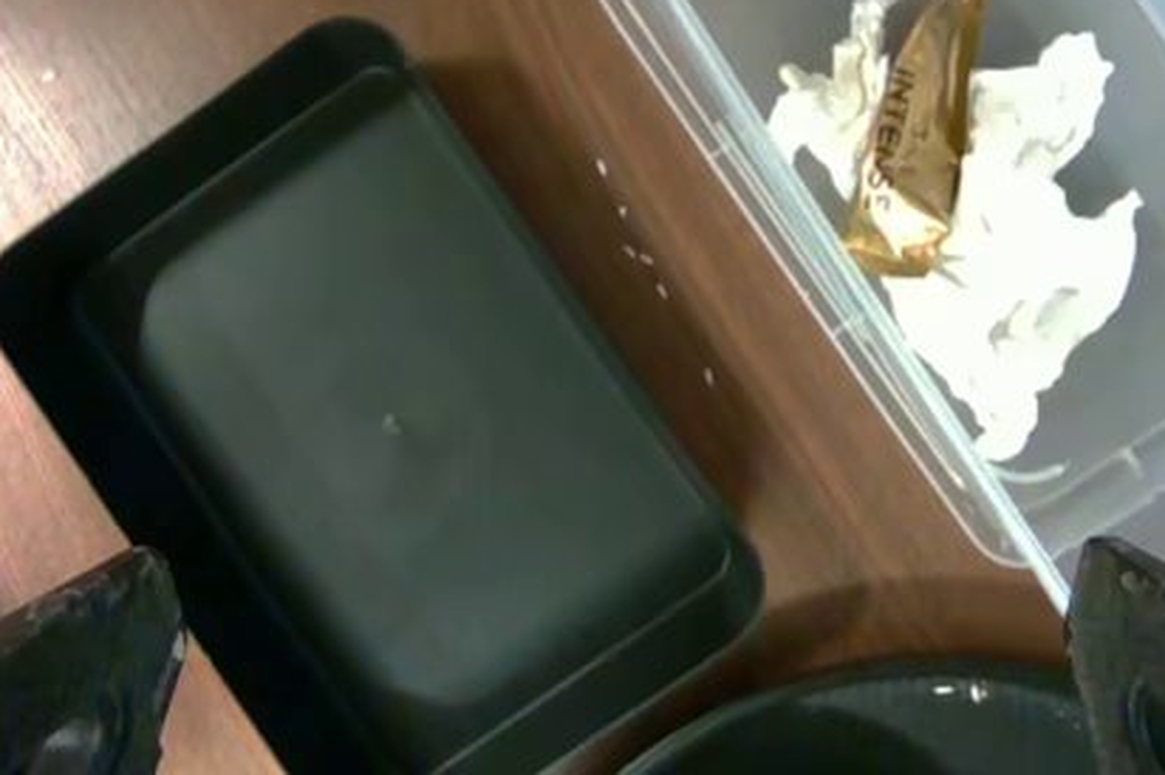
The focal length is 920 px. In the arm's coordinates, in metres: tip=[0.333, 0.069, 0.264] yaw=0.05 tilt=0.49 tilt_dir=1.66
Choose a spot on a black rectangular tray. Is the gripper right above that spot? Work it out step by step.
Black rectangular tray: at (357, 422)
Going straight down, the gripper lands at: (642, 379)
Offset right in the image: about -0.114 m
Offset up in the image: about -0.019 m
Image right, in the arm's axes = (cos(yaw), sin(yaw)) = (cos(0.05), sin(0.05)) = (0.999, 0.050)
Image up, in the arm's axes = (-sin(yaw), cos(yaw)) = (-0.050, 0.999)
Move = offset right * image right + offset up * image up = -0.114 * (0.999, 0.050) + (-0.019) * (-0.050, 0.999) = (-0.113, -0.025) m
New position = tip + move = (0.333, 0.069) + (-0.113, -0.025) = (0.220, 0.044) m
Length of the move = sqrt((-0.113)^2 + (-0.025)^2) = 0.116 m
Lined up (within 0.02 m)? 0.116 >= 0.02, so no
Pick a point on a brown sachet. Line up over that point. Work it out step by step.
Brown sachet: at (897, 227)
Going straight down, the gripper lands at: (642, 379)
Offset right in the image: about 0.093 m
Offset up in the image: about 0.058 m
Image right, in the arm's axes = (cos(yaw), sin(yaw)) = (cos(0.05), sin(0.05)) = (0.999, 0.050)
Image up, in the arm's axes = (-sin(yaw), cos(yaw)) = (-0.050, 0.999)
Move = offset right * image right + offset up * image up = 0.093 * (0.999, 0.050) + 0.058 * (-0.050, 0.999) = (0.090, 0.063) m
New position = tip + move = (0.333, 0.069) + (0.090, 0.063) = (0.423, 0.132) m
Length of the move = sqrt(0.090^2 + 0.063^2) = 0.110 m
Lined up before the move (within 0.02 m)? 0.110 >= 0.02, so no
